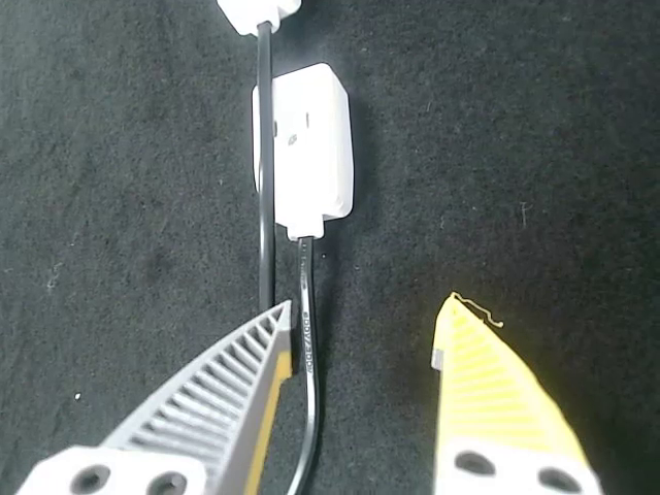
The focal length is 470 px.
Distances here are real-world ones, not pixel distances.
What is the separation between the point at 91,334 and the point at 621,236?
19.2 cm

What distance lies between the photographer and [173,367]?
6.91 inches

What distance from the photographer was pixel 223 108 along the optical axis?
0.192m

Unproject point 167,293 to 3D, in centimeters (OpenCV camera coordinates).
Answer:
(-5.9, 2.0, 18.3)

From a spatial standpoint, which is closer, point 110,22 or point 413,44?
point 413,44

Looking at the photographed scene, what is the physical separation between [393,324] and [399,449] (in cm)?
3.7

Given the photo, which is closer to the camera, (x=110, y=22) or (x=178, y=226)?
(x=178, y=226)

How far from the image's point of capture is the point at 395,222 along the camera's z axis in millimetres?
155

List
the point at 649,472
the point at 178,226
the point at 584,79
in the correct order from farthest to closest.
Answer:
the point at 178,226 → the point at 584,79 → the point at 649,472

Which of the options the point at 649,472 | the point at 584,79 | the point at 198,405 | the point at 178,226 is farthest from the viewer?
the point at 178,226

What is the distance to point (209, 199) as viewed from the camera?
0.185 m

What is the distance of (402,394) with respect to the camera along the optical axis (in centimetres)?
14.4

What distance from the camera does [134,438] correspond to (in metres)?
0.081

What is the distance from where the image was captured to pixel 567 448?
81mm

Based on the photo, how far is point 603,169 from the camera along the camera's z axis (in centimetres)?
13.5

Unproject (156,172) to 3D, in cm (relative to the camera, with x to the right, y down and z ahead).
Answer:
(-6.8, -2.9, 19.8)

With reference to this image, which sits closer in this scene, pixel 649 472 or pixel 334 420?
pixel 649 472

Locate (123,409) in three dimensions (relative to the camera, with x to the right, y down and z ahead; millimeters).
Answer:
(-75, 65, 181)

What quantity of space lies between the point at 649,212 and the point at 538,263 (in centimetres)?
3.1

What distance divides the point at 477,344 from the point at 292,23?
0.141m

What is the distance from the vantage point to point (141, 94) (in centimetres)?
21.1

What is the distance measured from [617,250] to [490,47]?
0.075m
